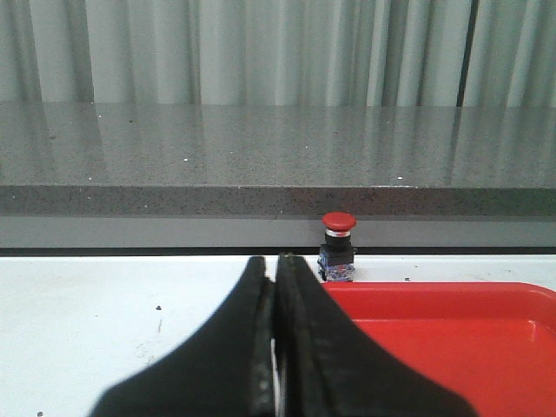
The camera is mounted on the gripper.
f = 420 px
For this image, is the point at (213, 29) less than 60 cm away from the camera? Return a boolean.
false
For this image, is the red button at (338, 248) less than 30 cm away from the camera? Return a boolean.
false
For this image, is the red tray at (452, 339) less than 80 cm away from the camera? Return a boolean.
true
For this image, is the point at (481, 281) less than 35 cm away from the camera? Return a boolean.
false
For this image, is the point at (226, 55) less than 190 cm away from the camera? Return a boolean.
true
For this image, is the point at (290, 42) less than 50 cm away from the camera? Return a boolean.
false
